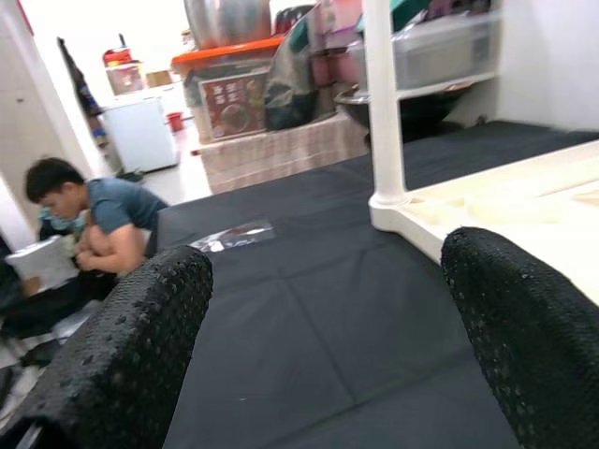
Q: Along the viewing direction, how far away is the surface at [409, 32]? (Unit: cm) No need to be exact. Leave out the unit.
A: 83
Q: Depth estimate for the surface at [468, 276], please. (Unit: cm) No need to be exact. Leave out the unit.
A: 9
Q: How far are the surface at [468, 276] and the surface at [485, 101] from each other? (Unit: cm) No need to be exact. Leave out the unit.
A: 103
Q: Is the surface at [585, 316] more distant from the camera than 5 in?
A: No.
